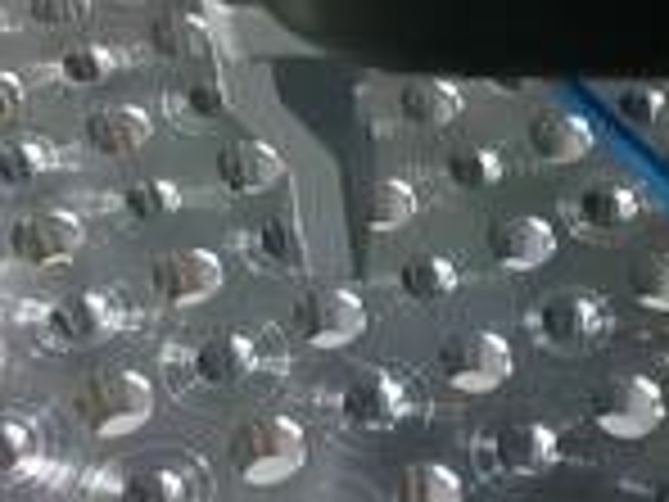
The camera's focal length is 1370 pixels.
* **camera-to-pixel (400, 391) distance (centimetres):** 17.5
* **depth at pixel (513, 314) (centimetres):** 18.0
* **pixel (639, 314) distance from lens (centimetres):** 17.9
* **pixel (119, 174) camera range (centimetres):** 19.7
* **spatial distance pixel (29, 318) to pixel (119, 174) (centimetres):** 2.5
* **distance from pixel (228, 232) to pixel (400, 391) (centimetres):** 3.4
